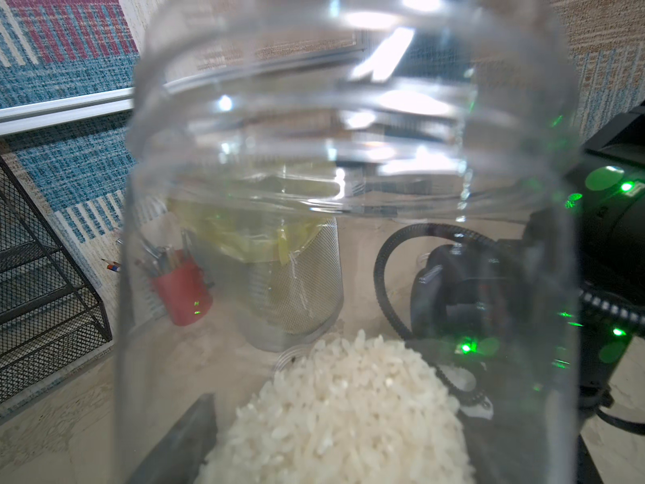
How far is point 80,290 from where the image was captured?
1.557 ft

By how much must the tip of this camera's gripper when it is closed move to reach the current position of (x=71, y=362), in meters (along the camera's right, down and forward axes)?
(-0.441, 0.151, 0.392)

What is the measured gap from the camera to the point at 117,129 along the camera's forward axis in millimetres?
465

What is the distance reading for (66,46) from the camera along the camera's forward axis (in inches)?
15.58

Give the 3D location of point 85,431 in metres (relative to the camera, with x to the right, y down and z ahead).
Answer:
(-0.331, 0.248, 0.390)

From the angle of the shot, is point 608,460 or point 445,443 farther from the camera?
point 608,460

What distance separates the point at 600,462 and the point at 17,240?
0.766 meters

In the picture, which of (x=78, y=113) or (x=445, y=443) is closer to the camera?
(x=445, y=443)

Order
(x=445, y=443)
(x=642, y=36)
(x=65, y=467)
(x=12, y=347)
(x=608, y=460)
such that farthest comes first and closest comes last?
(x=642, y=36) > (x=12, y=347) > (x=65, y=467) > (x=608, y=460) > (x=445, y=443)

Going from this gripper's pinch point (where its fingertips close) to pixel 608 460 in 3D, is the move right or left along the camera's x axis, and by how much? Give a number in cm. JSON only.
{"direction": "right", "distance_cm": 27.7}

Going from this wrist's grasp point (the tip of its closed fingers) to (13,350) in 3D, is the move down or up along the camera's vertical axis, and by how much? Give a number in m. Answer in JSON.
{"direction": "down", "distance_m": 0.121}

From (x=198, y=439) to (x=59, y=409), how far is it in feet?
1.778

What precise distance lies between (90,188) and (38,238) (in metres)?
0.101

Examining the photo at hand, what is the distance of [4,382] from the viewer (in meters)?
0.457

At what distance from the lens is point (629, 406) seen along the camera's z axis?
0.960 ft

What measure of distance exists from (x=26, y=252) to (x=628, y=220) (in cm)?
66.9

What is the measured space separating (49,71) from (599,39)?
37.74 inches

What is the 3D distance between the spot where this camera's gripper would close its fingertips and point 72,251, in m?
0.579

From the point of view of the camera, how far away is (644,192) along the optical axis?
132 mm

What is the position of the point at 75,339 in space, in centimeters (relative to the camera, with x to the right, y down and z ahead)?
(-43.3, 15.9, 48.6)

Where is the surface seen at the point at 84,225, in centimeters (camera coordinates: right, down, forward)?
(-41.2, -2.8, 47.4)

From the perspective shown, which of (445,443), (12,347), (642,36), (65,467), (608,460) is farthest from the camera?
(642,36)

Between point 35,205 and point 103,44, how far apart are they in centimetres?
25.4

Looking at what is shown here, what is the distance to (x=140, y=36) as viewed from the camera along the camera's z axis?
1.460 ft

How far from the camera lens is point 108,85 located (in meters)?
0.440

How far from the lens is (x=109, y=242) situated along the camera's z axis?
1.652 feet

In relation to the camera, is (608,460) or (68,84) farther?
(68,84)
